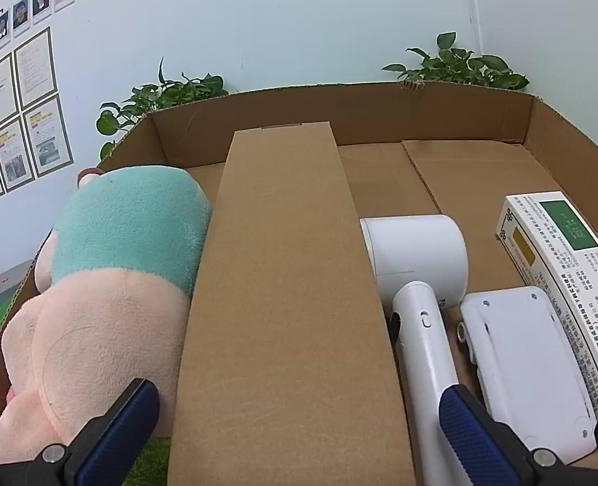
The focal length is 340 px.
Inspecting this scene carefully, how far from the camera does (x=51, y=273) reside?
0.140m

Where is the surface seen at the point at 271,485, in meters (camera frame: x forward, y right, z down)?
(0.088, -0.009, 0.079)

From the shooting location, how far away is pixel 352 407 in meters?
0.108

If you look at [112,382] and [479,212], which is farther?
[479,212]

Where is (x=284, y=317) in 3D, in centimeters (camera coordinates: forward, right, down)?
(13.9, -0.6, 3.2)

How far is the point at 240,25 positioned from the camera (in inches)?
40.09

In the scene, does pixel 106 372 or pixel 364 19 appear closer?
pixel 106 372

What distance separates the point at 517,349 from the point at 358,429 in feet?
0.369

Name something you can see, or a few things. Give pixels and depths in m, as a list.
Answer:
- plush toy [100, 300]: 0.119 m
- long brown cardboard box [290, 322]: 0.137 m

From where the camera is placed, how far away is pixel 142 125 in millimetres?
318

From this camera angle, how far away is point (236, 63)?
1088mm

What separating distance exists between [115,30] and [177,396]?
1463 mm

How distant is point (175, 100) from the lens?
37.61 inches

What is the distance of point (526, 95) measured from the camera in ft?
1.019

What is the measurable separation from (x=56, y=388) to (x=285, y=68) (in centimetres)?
122.2

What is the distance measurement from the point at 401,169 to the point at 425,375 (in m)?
0.240

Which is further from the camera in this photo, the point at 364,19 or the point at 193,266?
the point at 364,19

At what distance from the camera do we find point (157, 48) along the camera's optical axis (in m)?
1.048
